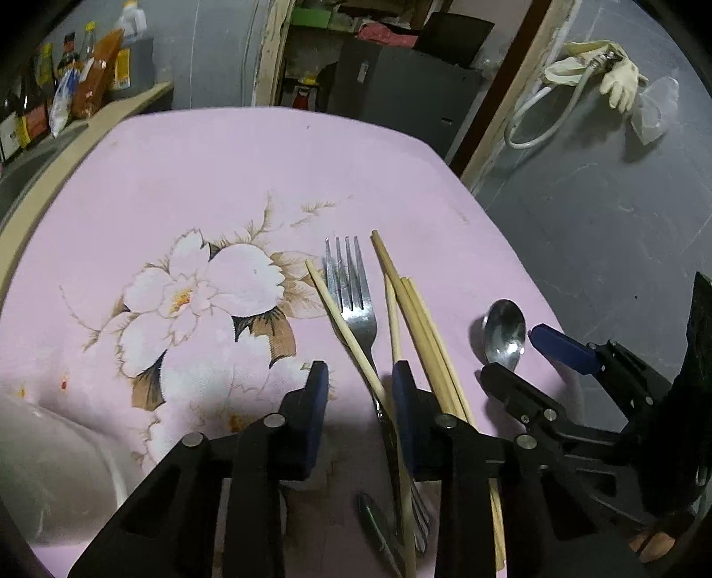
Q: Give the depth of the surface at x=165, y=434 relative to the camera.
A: Around 8.9 centimeters.
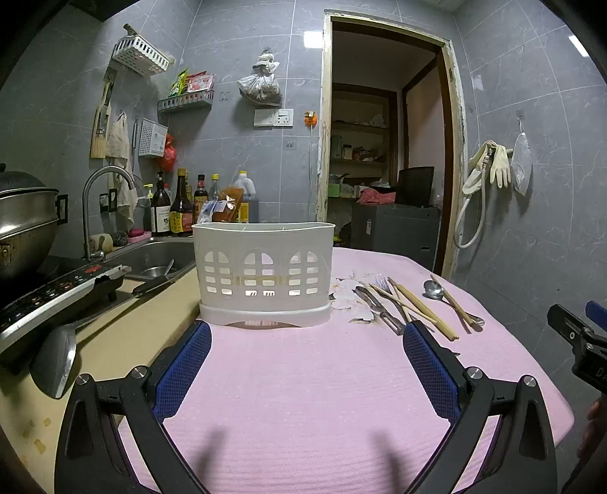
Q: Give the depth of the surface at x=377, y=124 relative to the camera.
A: Around 200.7 centimeters.
